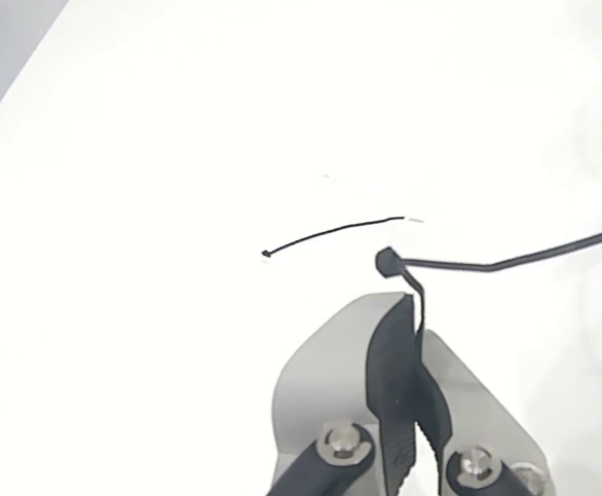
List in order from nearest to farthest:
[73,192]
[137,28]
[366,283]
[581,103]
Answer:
[366,283] → [581,103] → [73,192] → [137,28]

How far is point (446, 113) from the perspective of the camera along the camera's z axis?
0.339m

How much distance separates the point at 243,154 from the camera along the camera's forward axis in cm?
36.6

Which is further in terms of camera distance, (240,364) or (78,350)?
(78,350)

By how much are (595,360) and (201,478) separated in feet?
0.697

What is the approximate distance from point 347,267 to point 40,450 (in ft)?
0.655

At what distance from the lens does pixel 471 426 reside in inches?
3.62

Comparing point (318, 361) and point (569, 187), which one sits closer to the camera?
point (318, 361)

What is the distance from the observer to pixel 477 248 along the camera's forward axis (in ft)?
0.910

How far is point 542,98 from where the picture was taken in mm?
325

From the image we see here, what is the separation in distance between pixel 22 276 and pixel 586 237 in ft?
1.172

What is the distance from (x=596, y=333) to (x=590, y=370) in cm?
2.1

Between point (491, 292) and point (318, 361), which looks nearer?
point (318, 361)

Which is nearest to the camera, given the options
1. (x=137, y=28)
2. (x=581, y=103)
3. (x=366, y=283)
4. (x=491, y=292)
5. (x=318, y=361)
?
(x=318, y=361)

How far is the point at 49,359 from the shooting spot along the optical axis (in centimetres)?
31.6

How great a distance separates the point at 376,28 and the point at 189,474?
34.4 centimetres

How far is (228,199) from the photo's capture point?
0.347 m

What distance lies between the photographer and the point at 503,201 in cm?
28.9

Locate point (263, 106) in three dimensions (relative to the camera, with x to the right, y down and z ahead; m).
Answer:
(-0.025, -0.101, 0.387)

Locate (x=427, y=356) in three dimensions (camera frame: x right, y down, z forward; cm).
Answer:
(3.0, 2.6, 11.4)

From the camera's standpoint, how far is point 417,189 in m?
0.311

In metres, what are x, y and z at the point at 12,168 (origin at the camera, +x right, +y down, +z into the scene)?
(-0.212, -0.056, 0.420)

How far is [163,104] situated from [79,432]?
0.247 metres
